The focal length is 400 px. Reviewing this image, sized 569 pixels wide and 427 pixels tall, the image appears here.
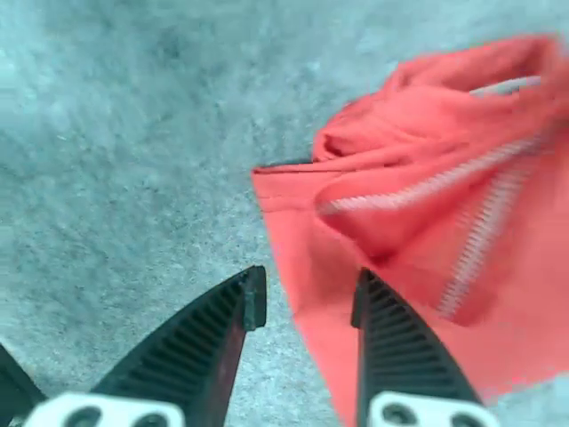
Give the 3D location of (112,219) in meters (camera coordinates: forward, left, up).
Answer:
(0.183, 0.082, -0.002)

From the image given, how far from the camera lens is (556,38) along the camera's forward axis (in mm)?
132

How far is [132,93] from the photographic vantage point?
6.15 inches

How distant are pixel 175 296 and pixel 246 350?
5.0 cm

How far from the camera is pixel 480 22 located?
0.464 feet

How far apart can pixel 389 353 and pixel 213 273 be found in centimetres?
12.1

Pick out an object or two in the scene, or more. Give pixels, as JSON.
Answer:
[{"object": "crumpled red shirt", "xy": [427, 223]}]

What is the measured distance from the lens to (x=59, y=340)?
218mm

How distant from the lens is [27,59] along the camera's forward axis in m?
0.150

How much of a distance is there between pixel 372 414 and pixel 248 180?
0.118 m

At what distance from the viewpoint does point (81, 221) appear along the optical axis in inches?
7.23

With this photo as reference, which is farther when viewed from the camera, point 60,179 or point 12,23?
point 60,179

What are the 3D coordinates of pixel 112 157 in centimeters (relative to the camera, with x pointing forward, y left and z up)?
(16.9, 7.6, 2.4)

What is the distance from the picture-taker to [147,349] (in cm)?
9.0

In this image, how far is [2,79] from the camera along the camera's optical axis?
0.502ft

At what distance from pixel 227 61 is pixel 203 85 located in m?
0.013

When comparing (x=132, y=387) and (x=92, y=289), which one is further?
(x=92, y=289)
